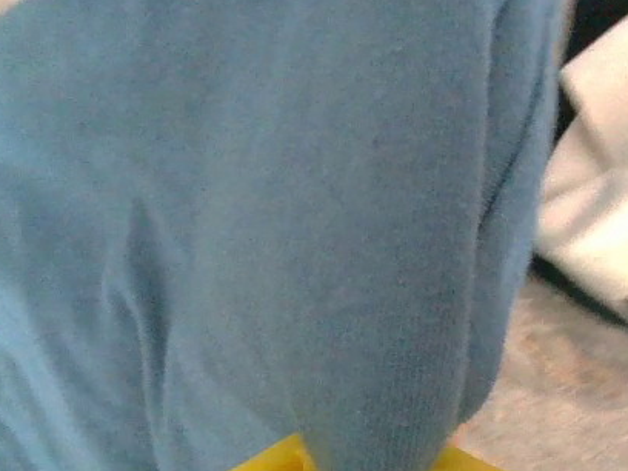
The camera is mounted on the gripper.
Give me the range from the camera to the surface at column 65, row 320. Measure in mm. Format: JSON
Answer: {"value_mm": 205}
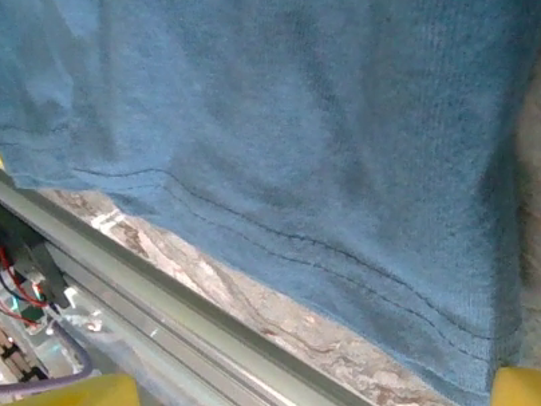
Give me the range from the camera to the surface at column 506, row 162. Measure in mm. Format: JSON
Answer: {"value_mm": 73}
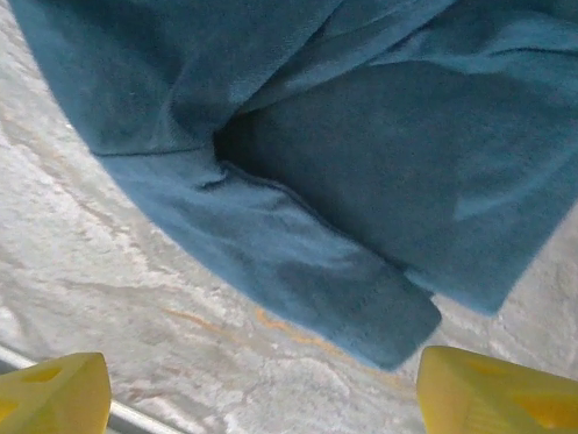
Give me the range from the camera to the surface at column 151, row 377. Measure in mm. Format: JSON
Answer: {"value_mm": 204}
